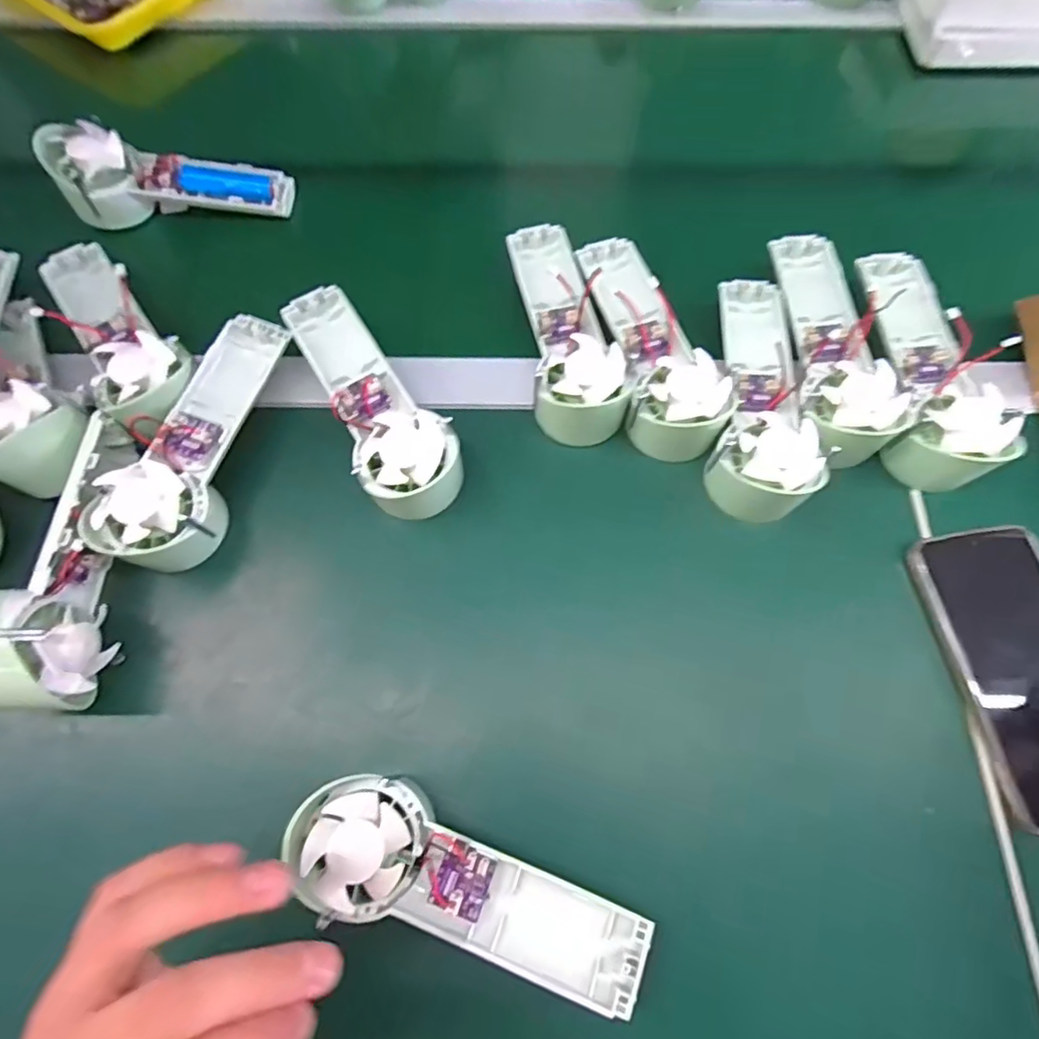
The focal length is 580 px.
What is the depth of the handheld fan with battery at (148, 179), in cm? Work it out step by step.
Opposite edges: (31, 146), (291, 215)
Physical size ~ 21.2 cm
Size in the image = sqrt((291 - 31)**2 + (215 - 146)**2) = 269 px
Distance = focal length * physical size / size in the image = 580 * 21.2 / 269 = 45.7 cm
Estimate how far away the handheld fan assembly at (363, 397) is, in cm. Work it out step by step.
Opposite edges: (321, 286), (435, 515)
Physical size ~ 17.0 cm
Size in the image = sqrt((435 - 321)**2 + (515 - 286)**2) = 256 px
Distance = focal length * physical size / size in the image = 580 * 17.0 / 256 = 38.5 cm
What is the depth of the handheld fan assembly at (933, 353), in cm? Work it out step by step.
Opposite edges: (909, 253), (940, 493)
Physical size ~ 16.2 cm
Size in the image = sqrt((940 - 909)**2 + (493 - 253)**2) = 242 px
Distance = focal length * physical size / size in the image = 580 * 16.2 / 242 = 38.8 cm
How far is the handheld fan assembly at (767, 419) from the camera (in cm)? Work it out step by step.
Opposite edges: (775, 284), (755, 523)
Physical size ~ 16.0 cm
Size in the image = sqrt((775 - 755)**2 + (523 - 284)**2) = 240 px
Distance = focal length * physical size / size in the image = 580 * 16.0 / 240 = 38.7 cm
